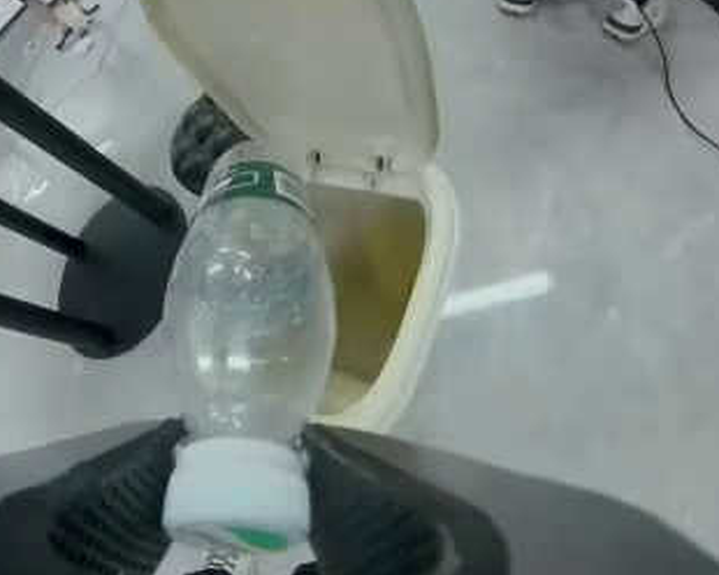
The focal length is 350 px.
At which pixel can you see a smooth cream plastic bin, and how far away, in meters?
(293, 19), 0.188 meters

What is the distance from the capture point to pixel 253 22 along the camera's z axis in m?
0.190

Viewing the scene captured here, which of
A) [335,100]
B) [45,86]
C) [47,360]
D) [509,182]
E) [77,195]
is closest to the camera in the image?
[335,100]

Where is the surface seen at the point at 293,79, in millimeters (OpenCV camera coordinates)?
(-44, -163, 247)

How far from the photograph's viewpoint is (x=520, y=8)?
2.635 feet

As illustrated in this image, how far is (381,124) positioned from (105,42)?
231.9 centimetres

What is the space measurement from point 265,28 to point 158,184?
890mm

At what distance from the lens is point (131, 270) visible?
815 mm

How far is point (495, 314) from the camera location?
0.655 m

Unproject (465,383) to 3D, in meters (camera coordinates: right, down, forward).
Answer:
(0.187, 0.166, 0.633)

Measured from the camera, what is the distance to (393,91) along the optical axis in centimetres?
24.5

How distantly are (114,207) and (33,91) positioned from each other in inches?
82.02

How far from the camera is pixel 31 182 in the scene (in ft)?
3.867

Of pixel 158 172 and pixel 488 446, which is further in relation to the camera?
pixel 158 172

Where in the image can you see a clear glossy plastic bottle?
(244, 295)

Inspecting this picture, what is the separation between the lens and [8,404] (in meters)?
0.797

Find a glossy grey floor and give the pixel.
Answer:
[652,205]

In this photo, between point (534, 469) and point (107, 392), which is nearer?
point (534, 469)

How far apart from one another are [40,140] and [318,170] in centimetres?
60.4

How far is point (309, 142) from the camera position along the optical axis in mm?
322
